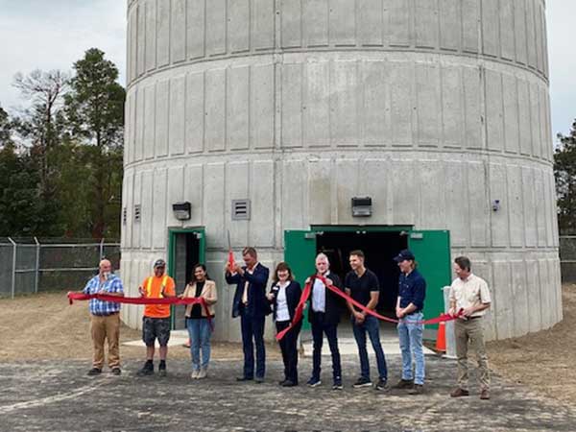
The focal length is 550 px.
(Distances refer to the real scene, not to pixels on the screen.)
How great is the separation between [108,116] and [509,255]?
3225 centimetres

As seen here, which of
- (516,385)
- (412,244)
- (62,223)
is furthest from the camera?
(62,223)

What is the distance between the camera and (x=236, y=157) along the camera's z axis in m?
12.2

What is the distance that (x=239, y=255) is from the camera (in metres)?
12.0

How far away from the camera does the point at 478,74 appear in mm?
12430

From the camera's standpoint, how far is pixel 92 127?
38312 millimetres

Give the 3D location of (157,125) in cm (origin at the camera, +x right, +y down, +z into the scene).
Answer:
(-315, -220, 1338)

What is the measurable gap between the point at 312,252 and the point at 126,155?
6.38m

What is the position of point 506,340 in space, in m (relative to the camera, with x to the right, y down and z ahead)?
(4.71, 2.68, 11.91)

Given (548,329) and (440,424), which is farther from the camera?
(548,329)

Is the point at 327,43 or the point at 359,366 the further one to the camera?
the point at 327,43

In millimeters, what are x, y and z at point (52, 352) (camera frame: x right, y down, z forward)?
(-4616, 2680, 10820)

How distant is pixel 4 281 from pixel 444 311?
1820 centimetres

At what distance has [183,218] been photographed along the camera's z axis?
12.4m

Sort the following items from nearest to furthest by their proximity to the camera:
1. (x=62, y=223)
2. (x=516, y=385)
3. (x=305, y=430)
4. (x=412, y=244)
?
(x=305, y=430) → (x=516, y=385) → (x=412, y=244) → (x=62, y=223)

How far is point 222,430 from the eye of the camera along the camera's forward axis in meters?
5.71

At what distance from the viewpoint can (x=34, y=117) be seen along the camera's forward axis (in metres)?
37.8

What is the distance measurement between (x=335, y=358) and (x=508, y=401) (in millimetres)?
2223

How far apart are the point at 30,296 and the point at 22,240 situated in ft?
25.9

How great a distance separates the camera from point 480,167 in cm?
1218

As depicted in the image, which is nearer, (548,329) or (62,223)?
(548,329)

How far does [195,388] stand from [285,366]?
1.29 metres

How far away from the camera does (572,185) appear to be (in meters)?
37.4
